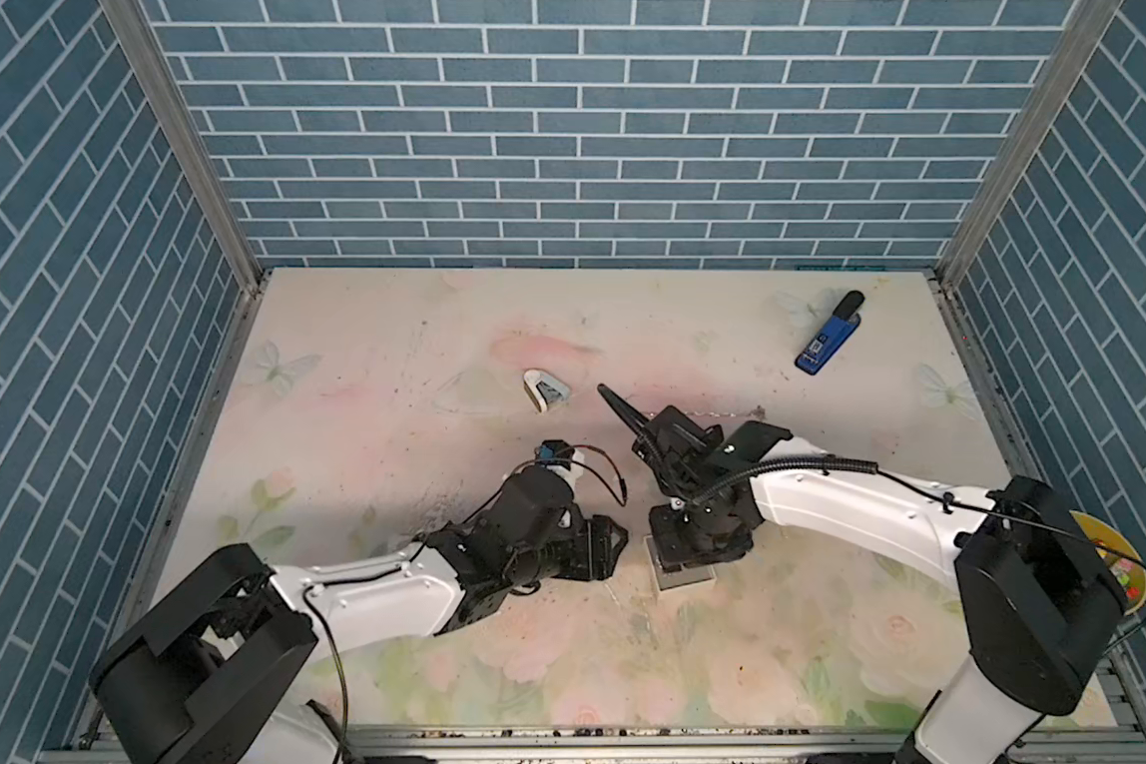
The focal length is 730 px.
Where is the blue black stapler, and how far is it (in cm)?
(821, 350), 110.2 cm
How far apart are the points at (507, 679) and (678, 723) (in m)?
0.195
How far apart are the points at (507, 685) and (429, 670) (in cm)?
9.1
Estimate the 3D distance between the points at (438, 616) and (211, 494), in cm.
52.5
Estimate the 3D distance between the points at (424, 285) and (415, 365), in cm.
16.9
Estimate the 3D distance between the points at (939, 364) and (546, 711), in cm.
77.1
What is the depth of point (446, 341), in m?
1.144
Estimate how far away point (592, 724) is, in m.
0.812
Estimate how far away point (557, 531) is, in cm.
77.6
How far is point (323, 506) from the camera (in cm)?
95.9
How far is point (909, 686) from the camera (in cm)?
83.5
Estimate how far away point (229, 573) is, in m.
0.472
